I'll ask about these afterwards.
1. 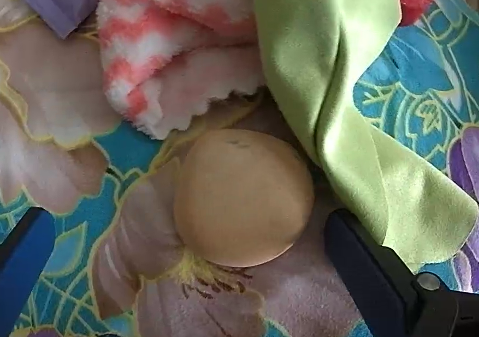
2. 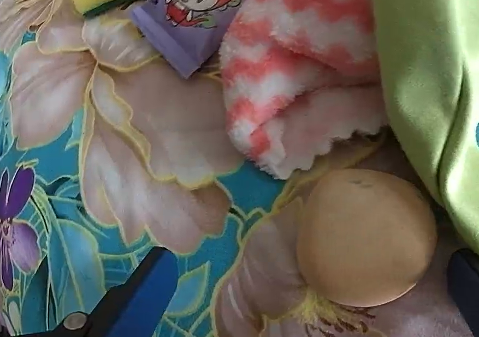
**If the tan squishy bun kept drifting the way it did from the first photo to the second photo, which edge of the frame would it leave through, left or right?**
right

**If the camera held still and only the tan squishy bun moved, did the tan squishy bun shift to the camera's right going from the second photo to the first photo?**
no

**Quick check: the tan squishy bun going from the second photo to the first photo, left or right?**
left

